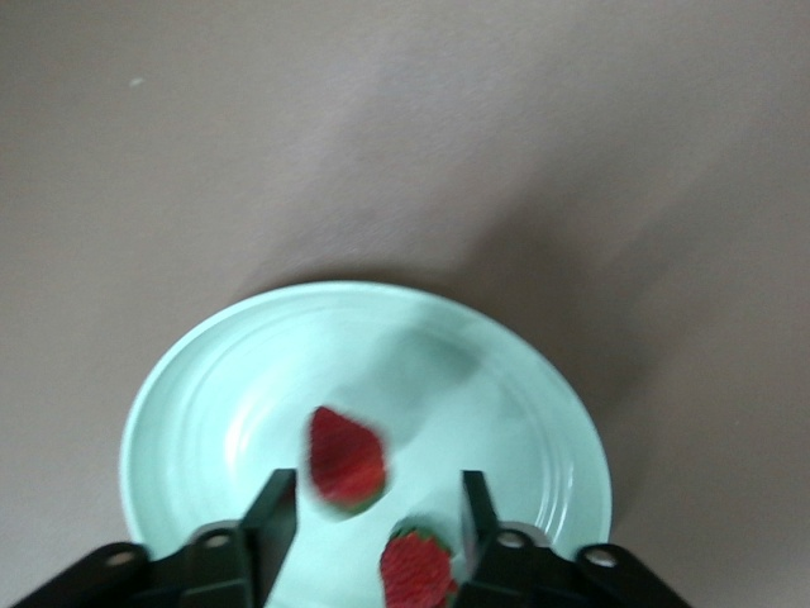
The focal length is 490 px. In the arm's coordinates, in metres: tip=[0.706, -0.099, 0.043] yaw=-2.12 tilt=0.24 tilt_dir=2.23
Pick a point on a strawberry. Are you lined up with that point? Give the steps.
Strawberry: pixel (347, 465)
Spot straight below the gripper: (388, 448)
Offset right in the image ~ -0.013 m
Offset up in the image ~ -0.001 m
Image right, in the arm's axes = (cos(yaw), sin(yaw)) = (cos(-2.12), sin(-2.12)) = (-0.522, -0.853)
Image up, in the arm's axes = (-sin(yaw), cos(yaw)) = (0.853, -0.522)
Move = offset right * image right + offset up * image up = -0.013 * (-0.522, -0.853) + (-0.001) * (0.853, -0.522) = (0.006, 0.012) m
Goal = tip + move = (0.706, -0.099) + (0.006, 0.012) = (0.712, -0.087) m
Distance to move = sqrt(0.006**2 + 0.012**2) = 0.013 m
Lined up (within 0.02 m)? 0.013 < 0.02, so yes
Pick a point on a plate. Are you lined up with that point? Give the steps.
Plate: pixel (460, 395)
Spot straight below the gripper: (388, 448)
Offset right in the image ~ 0.028 m
Offset up in the image ~ 0.014 m
Image right, in the arm's axes = (cos(yaw), sin(yaw)) = (cos(-2.12), sin(-2.12)) = (-0.522, -0.853)
Image up, in the arm's axes = (-sin(yaw), cos(yaw)) = (0.853, -0.522)
Move = offset right * image right + offset up * image up = 0.028 * (-0.522, -0.853) + 0.014 * (0.853, -0.522) = (-0.003, -0.031) m
Goal = tip + move = (0.706, -0.099) + (-0.003, -0.031) = (0.703, -0.130) m
Distance to move = sqrt((-0.003)**2 + (-0.031)**2) = 0.031 m
Lined up (within 0.02 m)? 0.031 >= 0.02, so no
